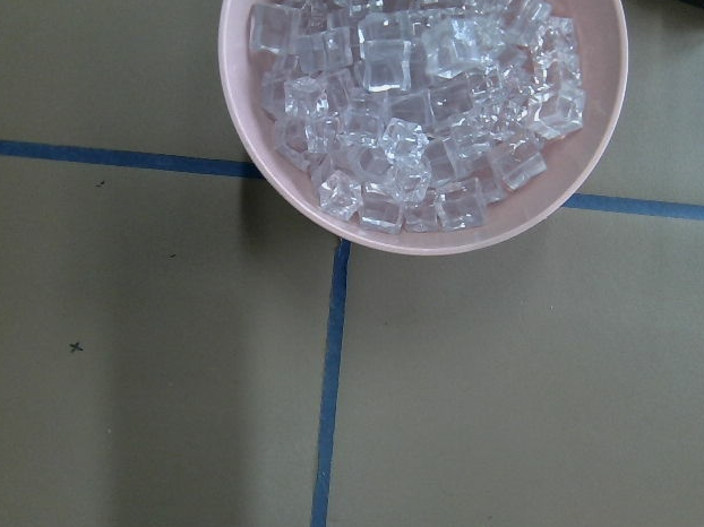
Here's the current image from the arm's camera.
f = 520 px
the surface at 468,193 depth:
29.4 centimeters
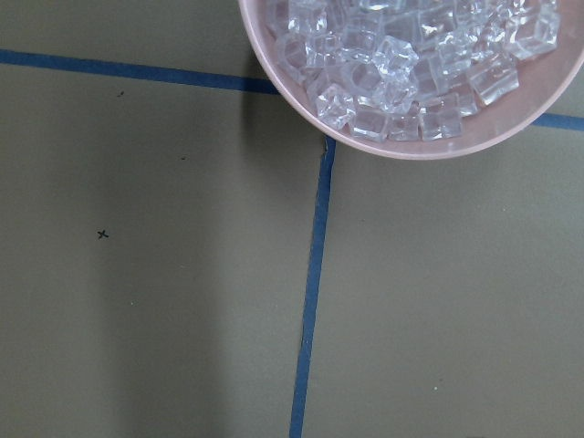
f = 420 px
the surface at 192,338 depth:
33.9 centimeters
